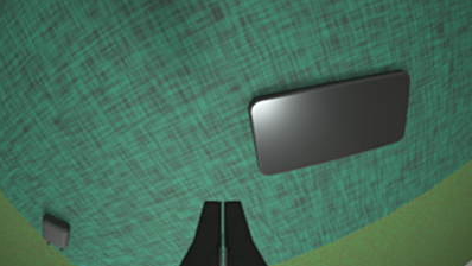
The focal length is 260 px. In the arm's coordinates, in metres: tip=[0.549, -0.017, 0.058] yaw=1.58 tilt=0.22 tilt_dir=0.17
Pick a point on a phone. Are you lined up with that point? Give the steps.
Phone: at (329, 120)
Where the gripper would land: (216, 111)
Error right in the image ≈ 0.088 m
Error up in the image ≈ -0.006 m
Image right, in the arm's axes = (cos(yaw), sin(yaw)) = (cos(1.58), sin(1.58)) = (-0.009, 1.000)
Image up, in the arm's axes = (-sin(yaw), cos(yaw)) = (-1.000, -0.009)
Move = error right × image right + error up × image up = 0.088 × (-0.009, 1.000) + (-0.006) × (-1.000, -0.009) = (0.005, 0.088) m
Target = tip + move = (0.549, -0.017) + (0.005, 0.088) = (0.554, 0.071) m
Distance to move = √(0.005² + 0.088²) = 0.088 m
Lined up (within 0.02 m)? 0.088 ≥ 0.02, so no
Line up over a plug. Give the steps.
Plug: at (56, 230)
Where the gripper would land: (216, 111)
Error right in the image ≈ -0.181 m
Error up in the image ≈ -0.130 m
Image right, in the arm's axes = (cos(yaw), sin(yaw)) = (cos(1.58), sin(1.58)) = (-0.009, 1.000)
Image up, in the arm's axes = (-sin(yaw), cos(yaw)) = (-1.000, -0.009)
Move = error right × image right + error up × image up = -0.181 × (-0.009, 1.000) + (-0.130) × (-1.000, -0.009) = (0.132, -0.180) m
Target = tip + move = (0.549, -0.017) + (0.132, -0.180) = (0.681, -0.197) m
Distance to move = √(0.132² + (-0.180)²) = 0.223 m
Lined up to begin with (within 0.02 m)? 0.223 ≥ 0.02, so no
